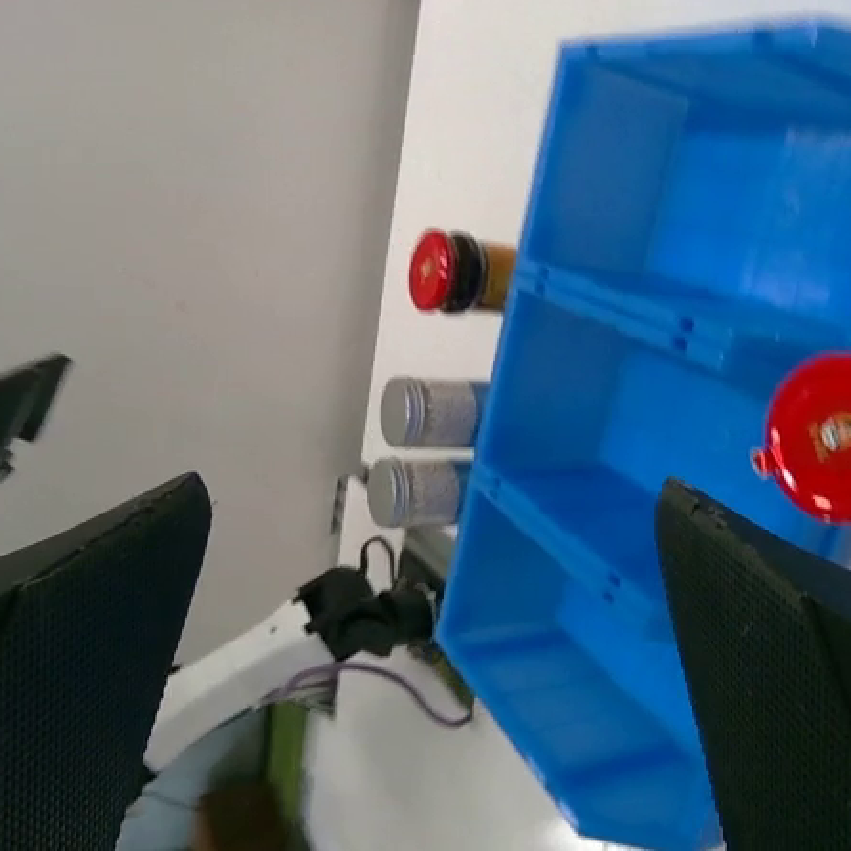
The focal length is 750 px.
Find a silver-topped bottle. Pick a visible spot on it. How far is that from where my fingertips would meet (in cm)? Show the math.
Where the fingertips would meet: at (431, 487), depth ≈ 14.9 cm
Silver-topped bottle: at (421, 412), depth ≈ 59.3 cm
Forward = object depth − fingertip depth = 59.3 − 14.9 = 44.4 cm
Right of the fingertips ≈ -2.6 cm
Down from the fingertips ≈ -1.0 cm
Straight-line distance = √(forward² + right² + down²) = √(44.4² + (-2.6)² + (-1.0)²) = 44.5 cm
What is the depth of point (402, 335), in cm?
94.5
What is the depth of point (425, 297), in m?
0.59
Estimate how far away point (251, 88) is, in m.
0.92
